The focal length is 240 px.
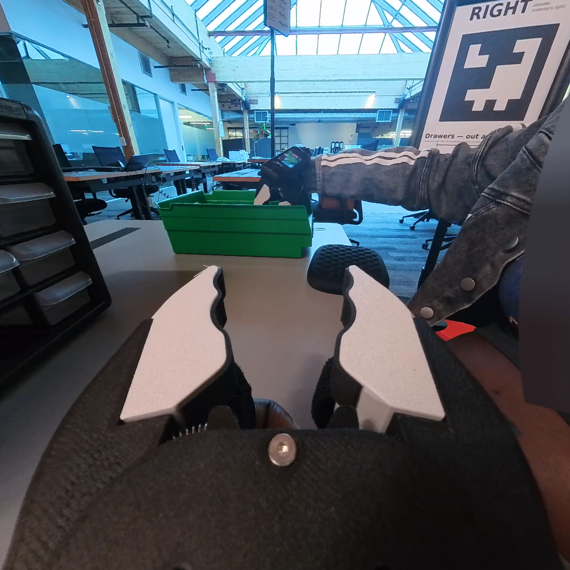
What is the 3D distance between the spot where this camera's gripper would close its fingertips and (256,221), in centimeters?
31.5

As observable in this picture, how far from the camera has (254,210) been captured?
42.4 cm

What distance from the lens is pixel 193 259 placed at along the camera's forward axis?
465 millimetres

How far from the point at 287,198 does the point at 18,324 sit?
1.401 ft

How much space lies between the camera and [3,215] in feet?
0.66

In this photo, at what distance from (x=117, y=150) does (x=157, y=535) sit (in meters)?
4.61

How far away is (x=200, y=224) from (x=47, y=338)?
0.28 m

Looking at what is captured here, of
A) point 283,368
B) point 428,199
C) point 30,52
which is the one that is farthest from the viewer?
point 30,52

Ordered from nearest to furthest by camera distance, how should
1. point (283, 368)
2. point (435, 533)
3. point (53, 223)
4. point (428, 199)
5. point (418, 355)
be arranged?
point (435, 533) < point (418, 355) < point (283, 368) < point (53, 223) < point (428, 199)

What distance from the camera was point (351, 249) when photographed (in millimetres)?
458

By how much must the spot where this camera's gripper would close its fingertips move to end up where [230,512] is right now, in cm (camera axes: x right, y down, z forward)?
(-0.9, 4.9, -10.2)

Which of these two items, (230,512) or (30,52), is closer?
(230,512)

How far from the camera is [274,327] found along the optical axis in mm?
278

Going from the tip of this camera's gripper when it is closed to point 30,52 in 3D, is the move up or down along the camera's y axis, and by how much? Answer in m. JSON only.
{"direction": "up", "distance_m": 3.539}

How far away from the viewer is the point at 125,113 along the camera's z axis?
12.288 ft

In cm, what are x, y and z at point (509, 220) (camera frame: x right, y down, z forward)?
(23.1, -6.6, 24.6)

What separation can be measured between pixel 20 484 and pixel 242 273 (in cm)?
31.4

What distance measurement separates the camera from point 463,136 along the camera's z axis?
0.52 metres

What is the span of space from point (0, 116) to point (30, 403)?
0.23 metres

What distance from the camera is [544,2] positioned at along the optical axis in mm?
427

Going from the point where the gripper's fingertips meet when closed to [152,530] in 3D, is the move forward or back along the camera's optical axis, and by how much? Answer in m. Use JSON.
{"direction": "back", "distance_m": 0.104}

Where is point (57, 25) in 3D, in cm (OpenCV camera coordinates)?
(-363.3, -415.1, 382.3)

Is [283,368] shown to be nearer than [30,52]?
Yes

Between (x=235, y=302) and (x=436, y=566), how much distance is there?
0.30 meters

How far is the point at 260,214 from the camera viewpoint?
0.43m

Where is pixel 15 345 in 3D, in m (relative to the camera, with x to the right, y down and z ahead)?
(-0.242, 0.054, 0.215)

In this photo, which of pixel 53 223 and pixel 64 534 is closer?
pixel 64 534
